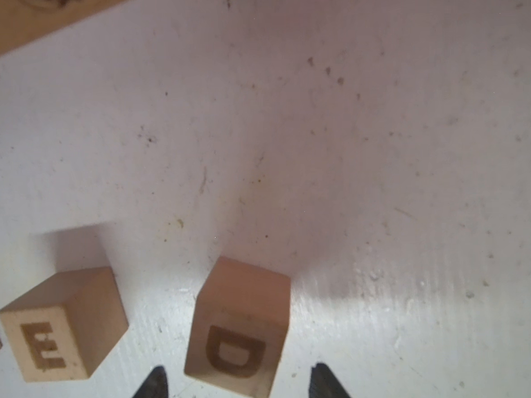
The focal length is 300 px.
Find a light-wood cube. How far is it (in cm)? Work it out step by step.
Location: (240, 321)
Endpoints: (194, 314), (284, 340)
Span in the image = √((284 - 194)² + (340 - 314)²) = 94 px
True span ≈ 2.9 cm
Depth = focal length · true span / span in the image = 300 · 2.9 / 94 = 9.3 cm
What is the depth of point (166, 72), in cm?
10.8
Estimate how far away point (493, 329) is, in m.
0.110
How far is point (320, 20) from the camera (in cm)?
9.6
